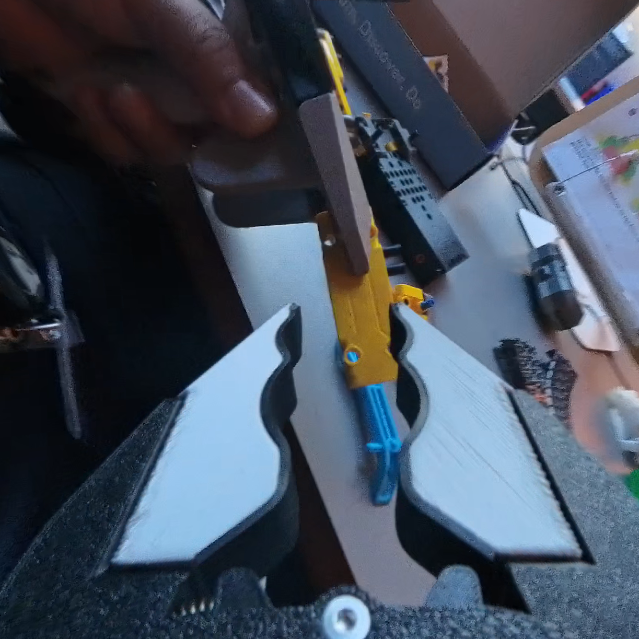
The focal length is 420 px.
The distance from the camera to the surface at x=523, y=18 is 57 centimetres.
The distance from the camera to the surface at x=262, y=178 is 17 centimetres.
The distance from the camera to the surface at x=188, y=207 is 22 centimetres.
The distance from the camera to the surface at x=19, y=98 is 18 centimetres.
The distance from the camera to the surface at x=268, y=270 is 23 centimetres.
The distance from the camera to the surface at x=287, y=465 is 8 centimetres.
